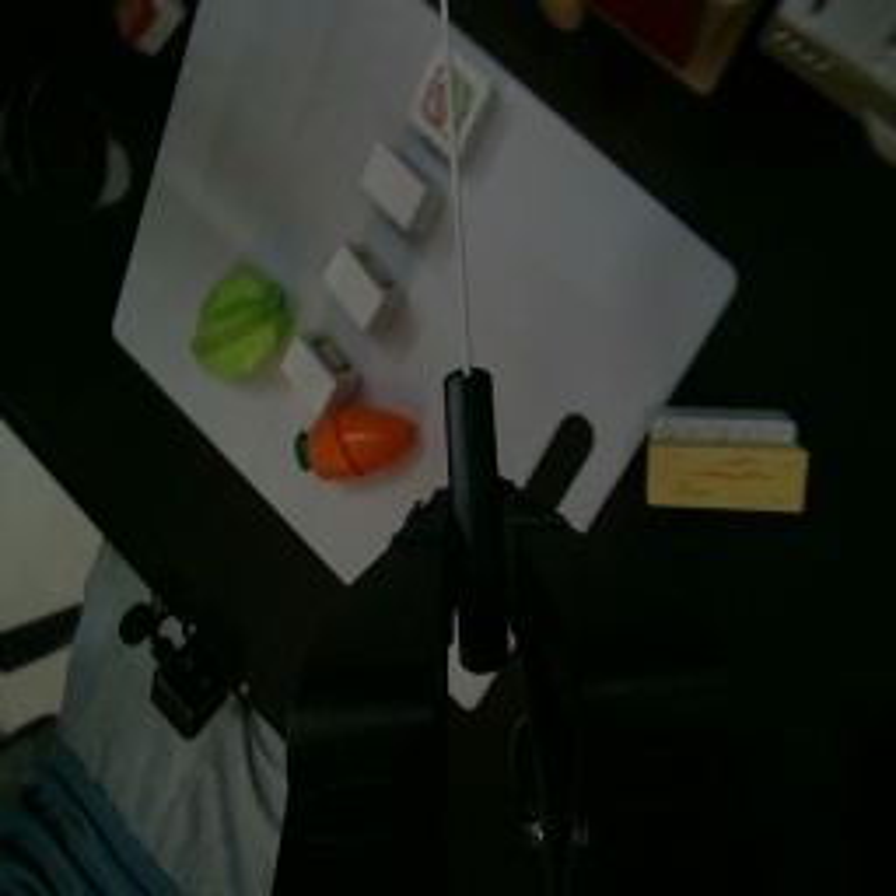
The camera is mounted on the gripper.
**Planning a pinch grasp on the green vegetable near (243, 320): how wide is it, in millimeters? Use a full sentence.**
The real width of the green vegetable near (243, 320) is roughly 55 mm.

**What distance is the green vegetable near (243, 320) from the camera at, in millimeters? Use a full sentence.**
The green vegetable near (243, 320) has a depth from the camera of 350 mm.

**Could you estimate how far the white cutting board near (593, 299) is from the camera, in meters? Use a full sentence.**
The camera sees the white cutting board near (593, 299) at a depth of 0.316 m.

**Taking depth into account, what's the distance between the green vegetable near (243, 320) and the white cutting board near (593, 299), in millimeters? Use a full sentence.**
A straight line from the green vegetable near (243, 320) to the white cutting board near (593, 299) would be 217 mm long.

